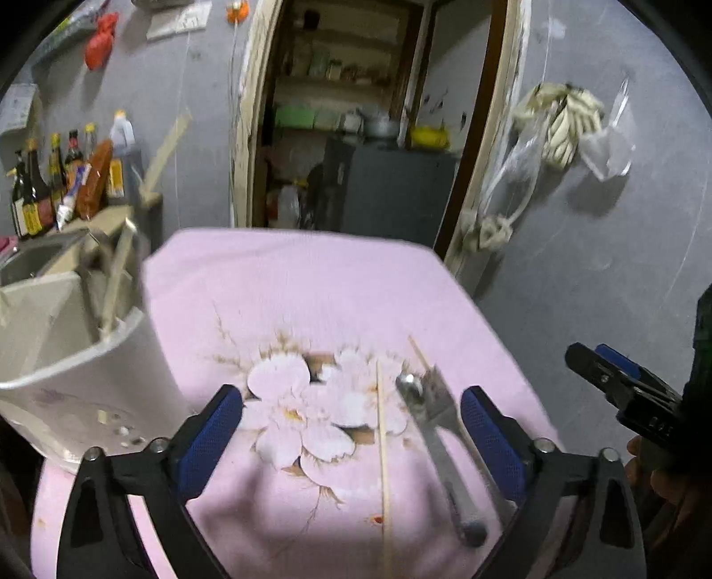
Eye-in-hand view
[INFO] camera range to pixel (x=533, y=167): 54.5cm.
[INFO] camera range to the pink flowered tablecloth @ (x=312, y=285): 32.4cm.
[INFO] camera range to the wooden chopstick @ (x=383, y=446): 18.2cm.
